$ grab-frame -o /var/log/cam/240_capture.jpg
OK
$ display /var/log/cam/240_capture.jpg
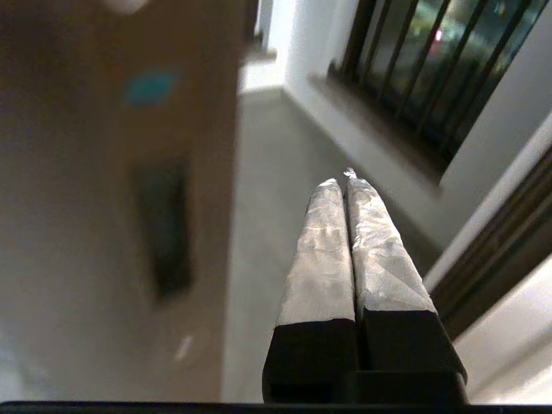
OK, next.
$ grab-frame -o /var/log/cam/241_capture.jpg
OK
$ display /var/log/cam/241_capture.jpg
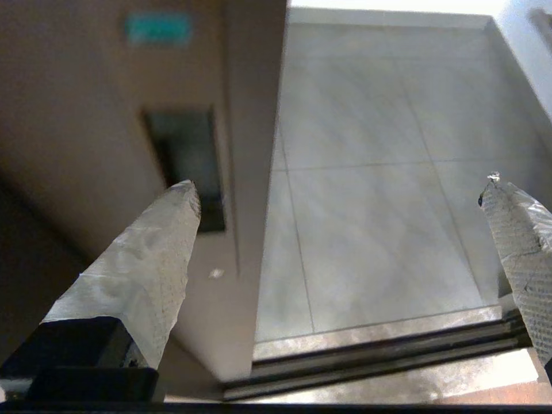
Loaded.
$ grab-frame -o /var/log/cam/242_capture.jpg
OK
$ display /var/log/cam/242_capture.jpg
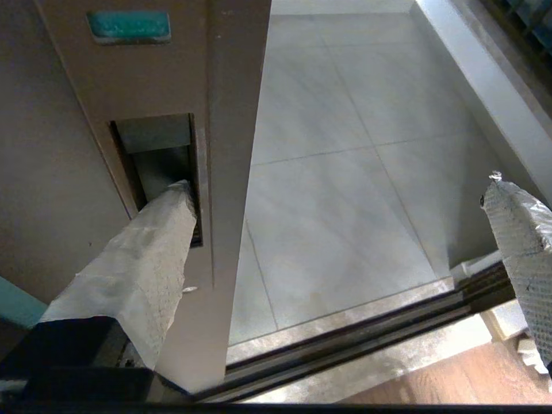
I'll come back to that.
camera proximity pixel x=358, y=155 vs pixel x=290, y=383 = pixel x=290, y=383
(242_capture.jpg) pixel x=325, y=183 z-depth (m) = 1.38
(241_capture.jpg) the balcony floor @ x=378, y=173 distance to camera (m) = 1.40
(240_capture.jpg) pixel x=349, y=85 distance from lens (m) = 1.69
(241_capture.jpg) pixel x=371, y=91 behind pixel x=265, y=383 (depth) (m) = 0.52
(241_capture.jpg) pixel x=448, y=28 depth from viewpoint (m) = 1.78
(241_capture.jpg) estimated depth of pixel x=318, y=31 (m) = 1.70
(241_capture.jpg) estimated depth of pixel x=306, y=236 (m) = 1.27
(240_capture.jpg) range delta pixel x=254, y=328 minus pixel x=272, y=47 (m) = -0.69
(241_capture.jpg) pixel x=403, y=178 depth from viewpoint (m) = 1.39
